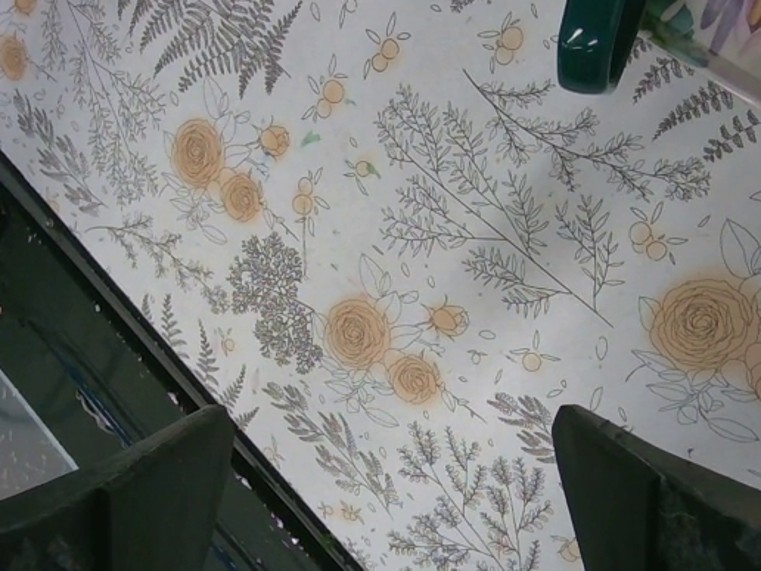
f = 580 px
Measuring sideways from the handle at (600, 15), which edge of the frame, left or right, could a ruler reach in the shortest distance?
[A] right [B] left
A
To put the handle at (600, 15) dead centre, is aiming the camera a bit more to the right the correct fix?
[A] no [B] yes
B
